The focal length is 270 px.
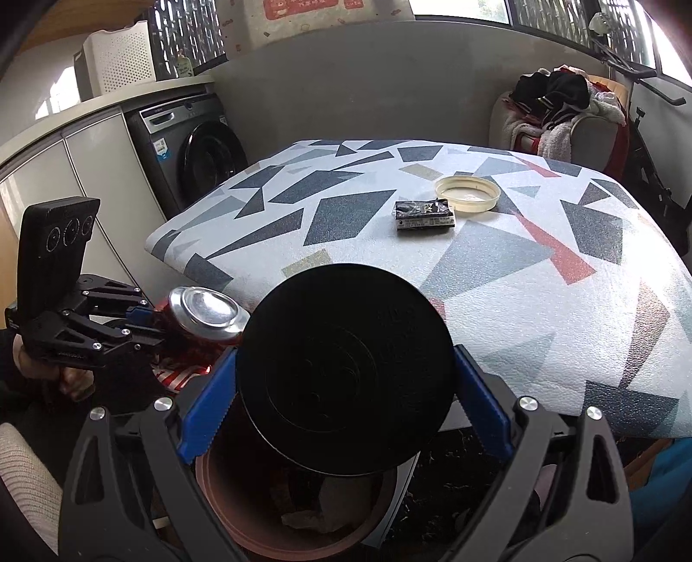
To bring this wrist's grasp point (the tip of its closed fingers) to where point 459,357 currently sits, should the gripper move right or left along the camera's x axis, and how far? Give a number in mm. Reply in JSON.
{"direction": "right", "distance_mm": 46}

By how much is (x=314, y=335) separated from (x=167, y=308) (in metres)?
0.13

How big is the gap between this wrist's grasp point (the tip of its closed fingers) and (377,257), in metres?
0.14

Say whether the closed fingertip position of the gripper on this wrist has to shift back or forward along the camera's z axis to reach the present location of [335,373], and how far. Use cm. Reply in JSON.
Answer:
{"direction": "back", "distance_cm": 2.2}

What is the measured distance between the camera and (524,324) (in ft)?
0.53

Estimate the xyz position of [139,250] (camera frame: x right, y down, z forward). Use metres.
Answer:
(-0.673, -0.086, 0.673)

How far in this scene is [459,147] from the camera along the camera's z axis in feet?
1.72

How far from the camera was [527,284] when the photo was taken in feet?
0.62

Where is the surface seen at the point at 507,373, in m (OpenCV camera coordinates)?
(0.104, 0.062, 0.141)

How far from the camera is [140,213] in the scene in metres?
0.68

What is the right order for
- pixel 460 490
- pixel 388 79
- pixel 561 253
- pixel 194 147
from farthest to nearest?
1. pixel 388 79
2. pixel 194 147
3. pixel 460 490
4. pixel 561 253

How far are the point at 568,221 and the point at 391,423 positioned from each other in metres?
0.33

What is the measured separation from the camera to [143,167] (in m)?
0.68

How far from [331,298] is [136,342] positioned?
0.15m

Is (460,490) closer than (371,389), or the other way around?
(371,389)

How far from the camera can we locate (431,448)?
0.50 meters

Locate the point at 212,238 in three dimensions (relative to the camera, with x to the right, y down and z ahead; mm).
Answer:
(-202, -59, 365)

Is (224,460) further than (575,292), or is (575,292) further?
(224,460)

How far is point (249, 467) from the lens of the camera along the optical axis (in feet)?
1.09

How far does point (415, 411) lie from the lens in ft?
0.33

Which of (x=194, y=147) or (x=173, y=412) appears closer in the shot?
(x=173, y=412)

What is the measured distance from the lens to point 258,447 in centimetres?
36.1

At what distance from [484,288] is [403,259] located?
0.08 m

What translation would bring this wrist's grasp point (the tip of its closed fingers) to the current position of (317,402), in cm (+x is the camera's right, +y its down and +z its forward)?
(-1.4, 1.7, -2.5)

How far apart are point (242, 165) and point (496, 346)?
1.35 m

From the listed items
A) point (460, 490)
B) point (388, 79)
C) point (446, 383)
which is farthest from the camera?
point (388, 79)

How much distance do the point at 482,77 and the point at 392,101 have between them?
0.49 m
